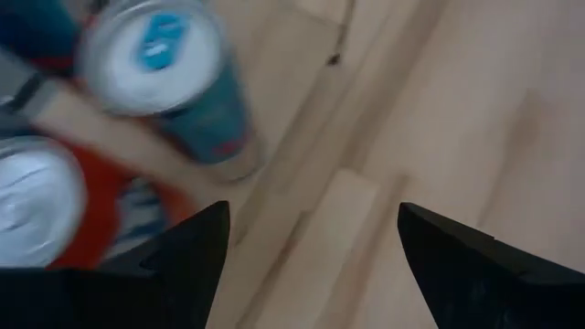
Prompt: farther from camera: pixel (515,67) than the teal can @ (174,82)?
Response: Yes

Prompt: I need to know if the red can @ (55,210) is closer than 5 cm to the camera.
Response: No

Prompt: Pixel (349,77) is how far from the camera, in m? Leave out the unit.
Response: 0.304

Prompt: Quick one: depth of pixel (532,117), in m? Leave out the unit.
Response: 0.289

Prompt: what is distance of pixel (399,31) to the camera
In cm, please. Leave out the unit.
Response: 31.6

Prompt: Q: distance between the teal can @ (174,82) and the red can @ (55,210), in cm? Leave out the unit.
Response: 6.3

